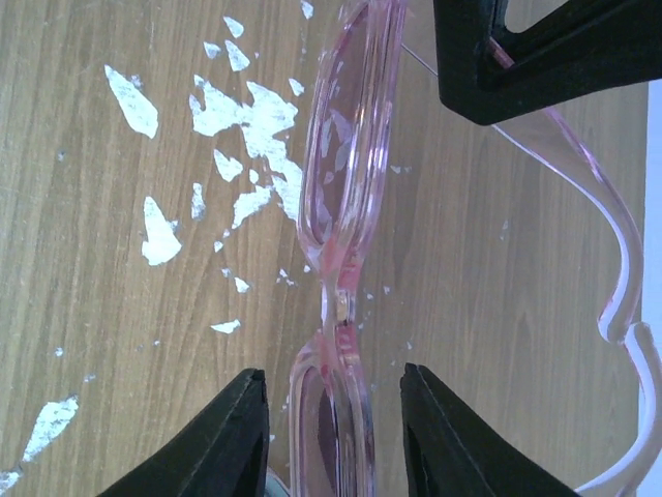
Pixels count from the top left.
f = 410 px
In the depth comparison of pixel (202, 82) and pixel (424, 414), the closer one is pixel (424, 414).
Pixel (438, 245) appears at a camera distance of thirty centimetres.
Pixel (40, 176) sits eighteen centimetres from the camera.
In camera coordinates, pixel (161, 111) has a depth of twenty-one centimetres.
